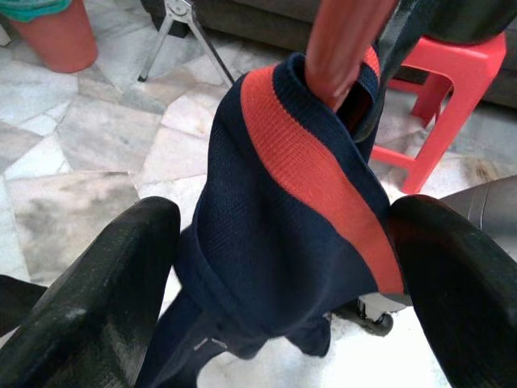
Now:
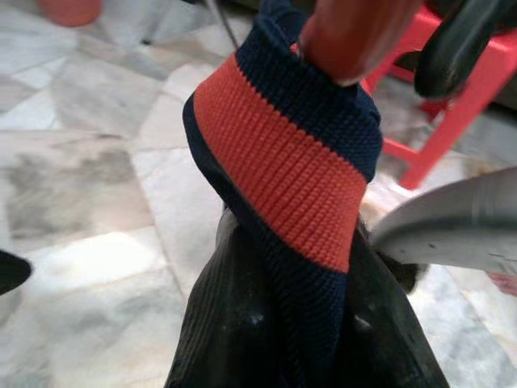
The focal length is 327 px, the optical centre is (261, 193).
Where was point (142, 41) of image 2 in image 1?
[138, 79]
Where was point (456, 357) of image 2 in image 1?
hidden
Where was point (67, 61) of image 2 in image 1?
[69, 106]
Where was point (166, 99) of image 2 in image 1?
[165, 132]
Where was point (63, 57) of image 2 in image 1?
[65, 102]
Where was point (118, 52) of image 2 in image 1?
[116, 92]
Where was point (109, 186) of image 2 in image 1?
hidden
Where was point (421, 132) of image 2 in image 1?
[416, 137]
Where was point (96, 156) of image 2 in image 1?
[105, 194]
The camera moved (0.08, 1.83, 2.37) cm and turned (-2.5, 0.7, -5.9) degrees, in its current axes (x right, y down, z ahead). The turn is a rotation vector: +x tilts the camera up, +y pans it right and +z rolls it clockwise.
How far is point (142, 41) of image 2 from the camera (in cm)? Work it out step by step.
In image 1: (138, 79)
Lens distortion: small
Without the rotation = (138, 79) rotated by (2.5, -0.7, 5.9) degrees = (145, 50)
Shift in y = 50 - 41 = 9 px, too small to triangulate
Estimated depth ≈ 110.7 cm
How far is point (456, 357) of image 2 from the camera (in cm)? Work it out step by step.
In image 1: hidden, so can't triangulate
Estimated depth ≈ 76.9 cm
